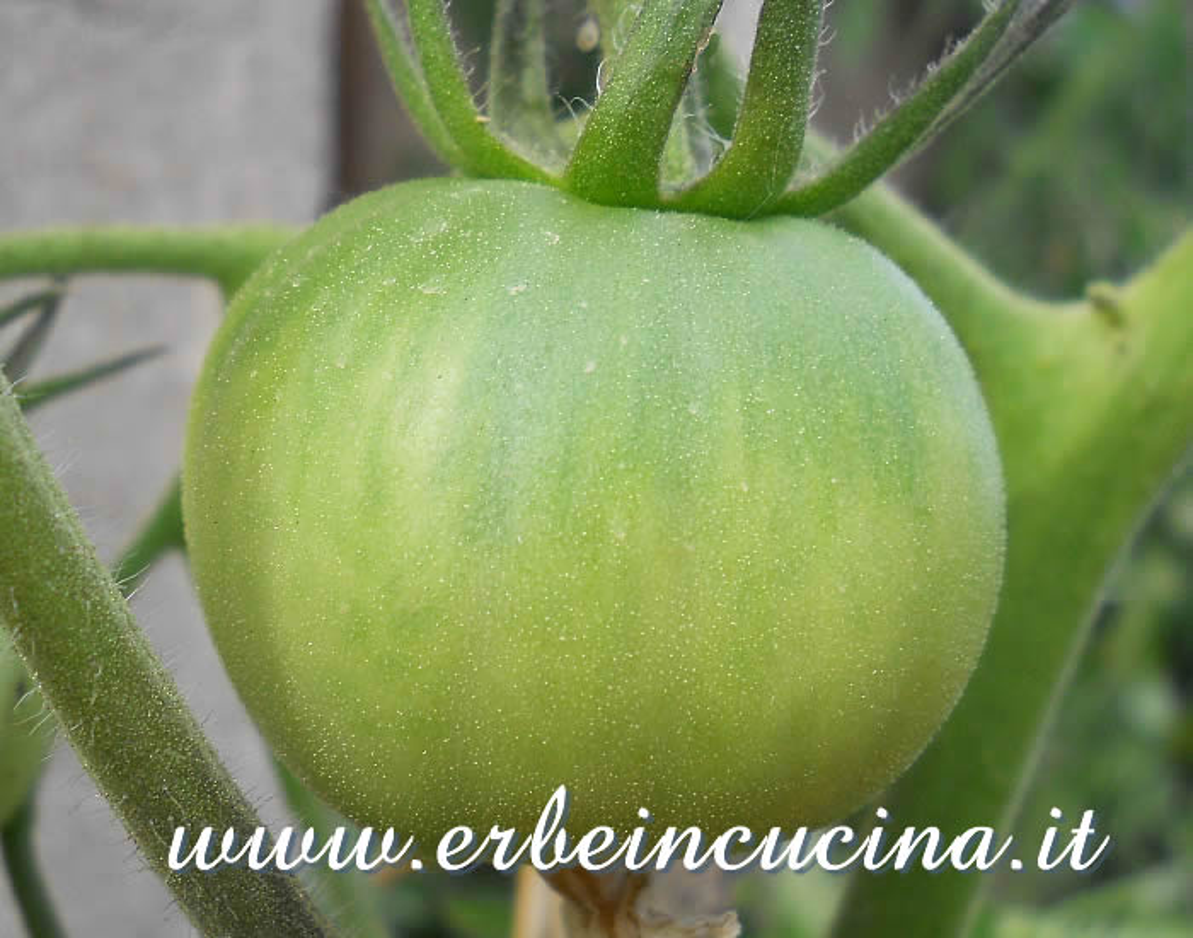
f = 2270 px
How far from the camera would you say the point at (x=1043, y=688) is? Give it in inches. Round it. approximately 8 in
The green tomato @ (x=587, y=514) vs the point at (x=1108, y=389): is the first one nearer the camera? yes
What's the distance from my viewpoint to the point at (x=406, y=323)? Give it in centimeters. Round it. approximately 15 cm
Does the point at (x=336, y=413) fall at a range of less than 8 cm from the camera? no
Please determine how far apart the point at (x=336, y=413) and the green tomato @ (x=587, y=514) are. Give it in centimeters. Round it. approximately 2 cm
